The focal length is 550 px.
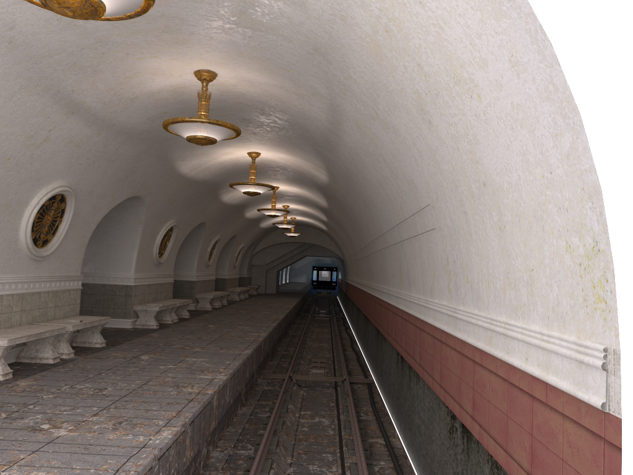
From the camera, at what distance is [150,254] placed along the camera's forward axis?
13.6 m

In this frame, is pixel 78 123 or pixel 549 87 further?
pixel 78 123

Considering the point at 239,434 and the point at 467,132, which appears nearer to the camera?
the point at 467,132

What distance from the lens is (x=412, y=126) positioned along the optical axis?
4755 mm

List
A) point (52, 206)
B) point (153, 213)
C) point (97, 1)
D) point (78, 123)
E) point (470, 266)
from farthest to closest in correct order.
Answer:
point (153, 213), point (52, 206), point (78, 123), point (470, 266), point (97, 1)

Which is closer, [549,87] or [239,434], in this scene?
[549,87]

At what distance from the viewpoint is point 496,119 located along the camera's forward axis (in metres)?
3.05

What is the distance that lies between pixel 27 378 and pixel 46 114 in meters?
3.27

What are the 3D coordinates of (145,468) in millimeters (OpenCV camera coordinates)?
(-1268, 1712, 4066)

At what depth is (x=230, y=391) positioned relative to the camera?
777 centimetres

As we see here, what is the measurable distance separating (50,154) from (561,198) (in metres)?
6.94

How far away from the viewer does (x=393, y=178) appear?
21.8 ft

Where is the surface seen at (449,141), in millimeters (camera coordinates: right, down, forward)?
(976, -704, 4015)

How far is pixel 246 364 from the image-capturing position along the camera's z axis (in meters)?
9.32

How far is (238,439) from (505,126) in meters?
6.56

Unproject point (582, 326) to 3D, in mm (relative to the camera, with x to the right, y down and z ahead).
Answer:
(1197, 402, 2466)

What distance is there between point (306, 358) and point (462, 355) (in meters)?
12.0

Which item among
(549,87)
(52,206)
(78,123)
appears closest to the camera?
(549,87)

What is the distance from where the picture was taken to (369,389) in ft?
37.8

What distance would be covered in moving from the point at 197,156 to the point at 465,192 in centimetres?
831

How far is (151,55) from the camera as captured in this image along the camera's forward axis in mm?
6512

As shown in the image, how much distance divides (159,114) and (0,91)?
2.85 m

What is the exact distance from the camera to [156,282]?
559 inches
